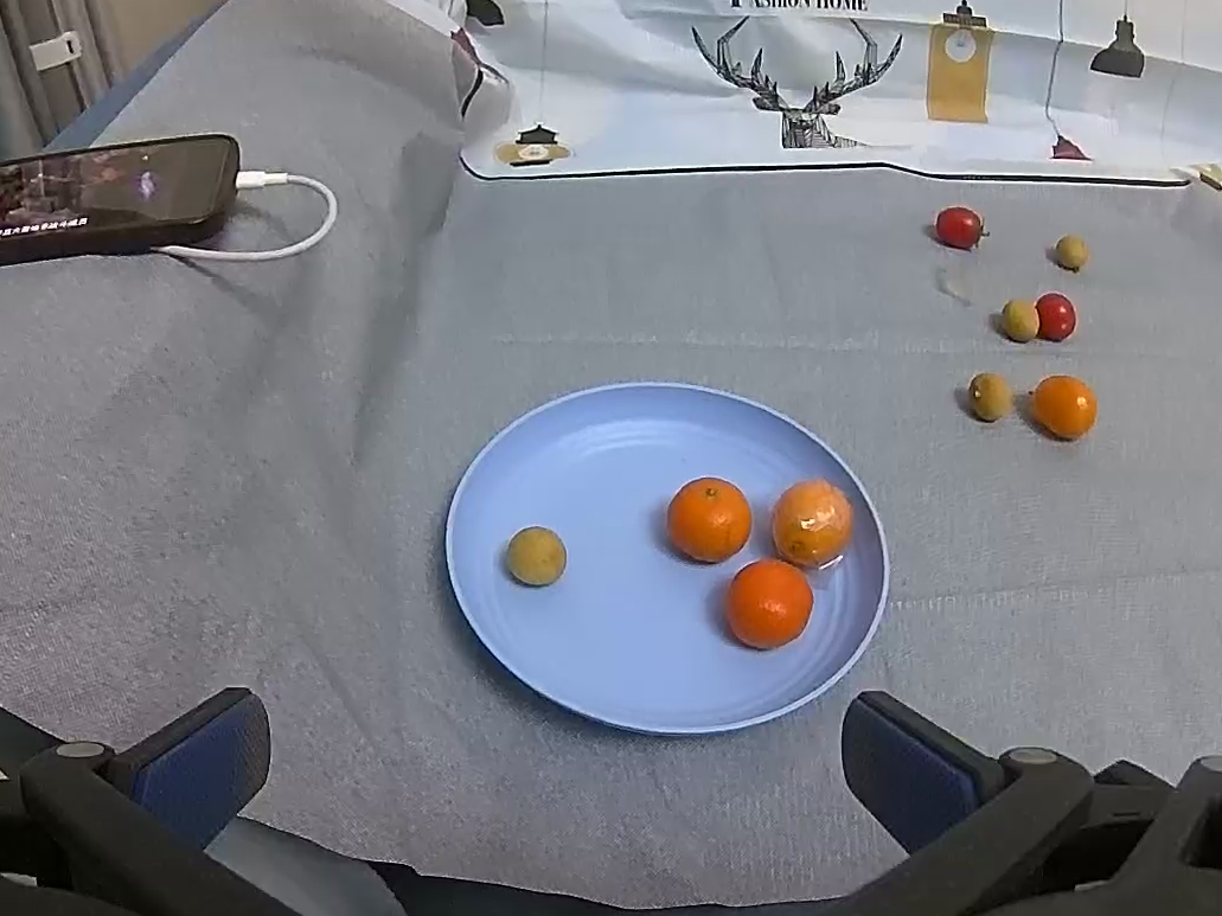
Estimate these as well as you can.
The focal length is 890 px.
Input: Give me the width of the blue plate, please.
Output: 0.196m.
Input: what is distance between the phone at (135, 193) and the blue plate at (629, 642)
Output: 0.286m.
